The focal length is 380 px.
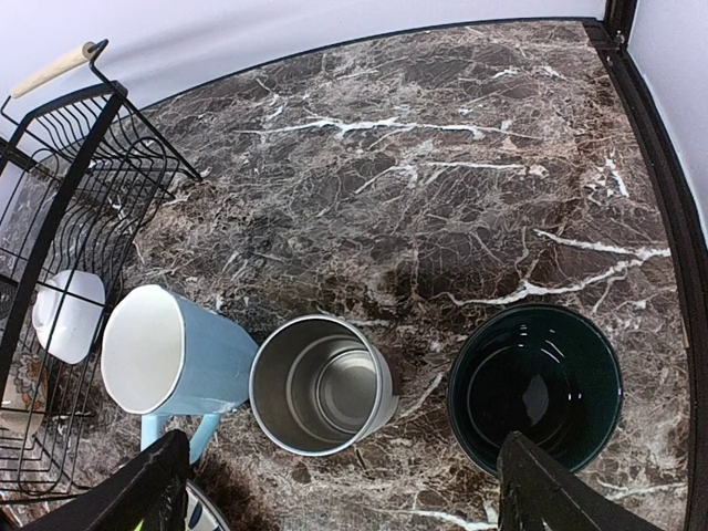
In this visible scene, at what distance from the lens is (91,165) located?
21.05 inches

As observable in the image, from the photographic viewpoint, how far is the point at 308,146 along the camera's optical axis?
14.55 inches

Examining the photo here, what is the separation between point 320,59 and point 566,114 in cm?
29.2

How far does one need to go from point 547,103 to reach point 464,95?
0.268 feet

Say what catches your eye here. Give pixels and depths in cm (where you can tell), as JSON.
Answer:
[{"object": "glossy dark green mug", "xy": [535, 387], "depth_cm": 22.2}, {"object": "white bowl", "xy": [66, 316], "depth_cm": 31.3}, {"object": "black wire dish rack", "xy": [93, 166]}, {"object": "light blue ceramic mug", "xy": [184, 361], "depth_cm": 19.3}, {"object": "brown-white cup", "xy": [322, 383], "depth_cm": 27.6}]

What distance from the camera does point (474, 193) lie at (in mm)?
293

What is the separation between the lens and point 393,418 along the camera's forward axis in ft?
0.828

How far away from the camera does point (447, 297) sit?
0.890 ft

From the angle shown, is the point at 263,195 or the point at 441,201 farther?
the point at 263,195

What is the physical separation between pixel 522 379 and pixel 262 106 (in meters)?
0.393

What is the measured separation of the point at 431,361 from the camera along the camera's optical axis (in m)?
0.258

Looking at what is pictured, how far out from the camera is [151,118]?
1.672ft

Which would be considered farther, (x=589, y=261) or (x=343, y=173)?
(x=343, y=173)

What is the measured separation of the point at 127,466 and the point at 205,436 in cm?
19.5

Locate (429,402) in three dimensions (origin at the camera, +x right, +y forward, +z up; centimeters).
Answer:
(6.0, 24.9, -9.5)

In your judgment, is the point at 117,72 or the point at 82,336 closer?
the point at 82,336

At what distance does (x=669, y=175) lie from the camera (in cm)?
23.8

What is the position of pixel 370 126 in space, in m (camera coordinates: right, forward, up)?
(0.025, 0.353, 0.136)
